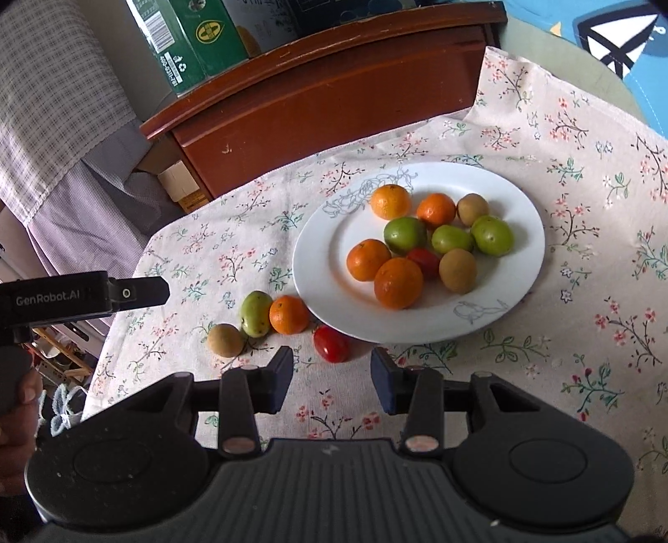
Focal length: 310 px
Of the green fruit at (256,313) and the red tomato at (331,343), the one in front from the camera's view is the red tomato.
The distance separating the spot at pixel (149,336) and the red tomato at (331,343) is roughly 8.6in.
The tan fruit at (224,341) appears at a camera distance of 8.6in.
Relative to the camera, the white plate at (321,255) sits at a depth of 10.0in.
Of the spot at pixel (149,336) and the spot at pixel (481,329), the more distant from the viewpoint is the spot at pixel (149,336).
